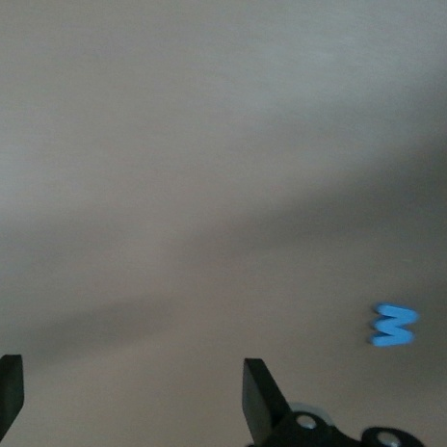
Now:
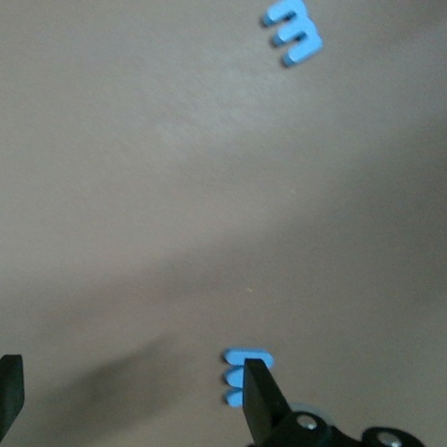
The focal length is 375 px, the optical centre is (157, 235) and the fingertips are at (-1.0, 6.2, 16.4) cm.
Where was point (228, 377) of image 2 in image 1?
[378, 323]
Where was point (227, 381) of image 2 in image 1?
[375, 327]
